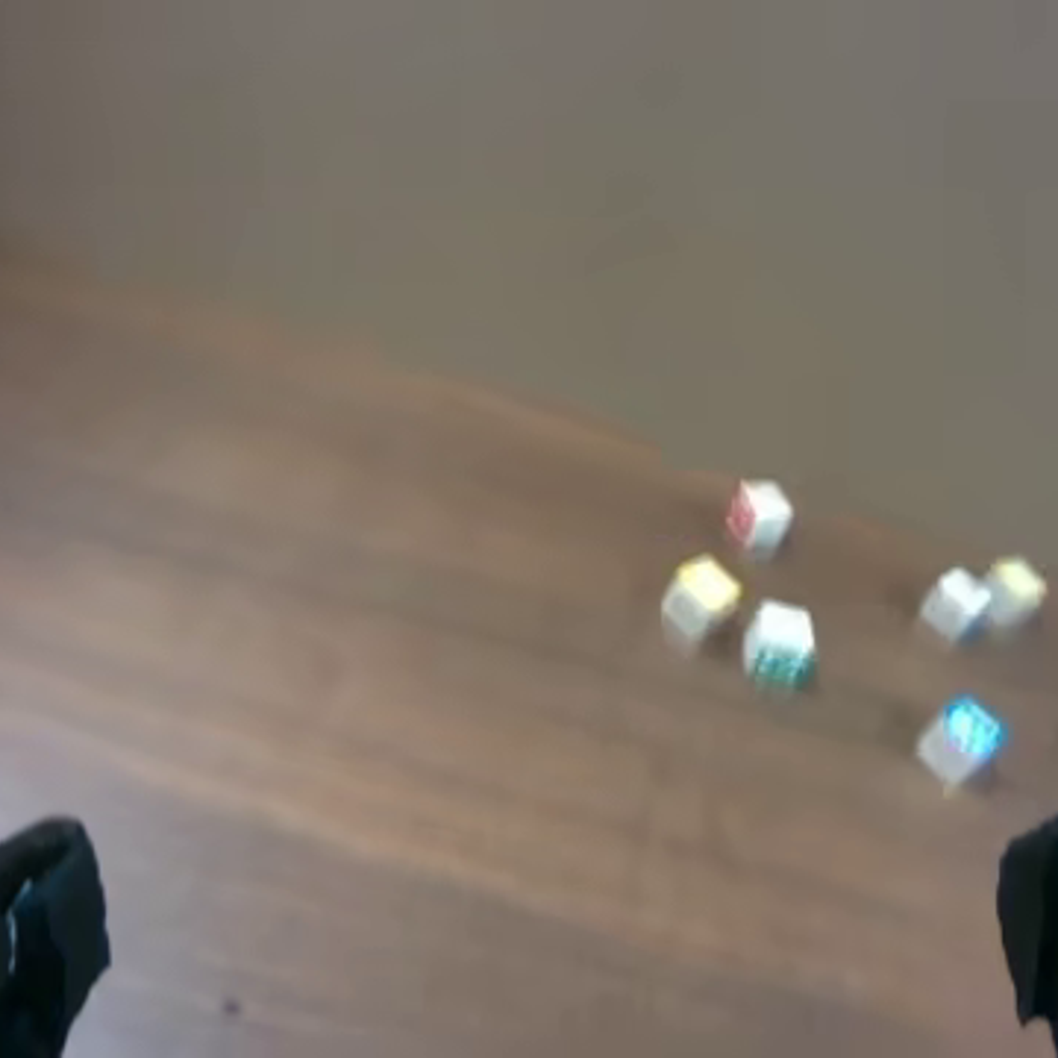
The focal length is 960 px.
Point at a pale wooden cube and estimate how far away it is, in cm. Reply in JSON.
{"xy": [759, 515], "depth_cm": 62.6}
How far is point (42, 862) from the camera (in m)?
0.086
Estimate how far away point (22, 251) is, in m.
0.678
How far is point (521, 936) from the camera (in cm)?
39.4
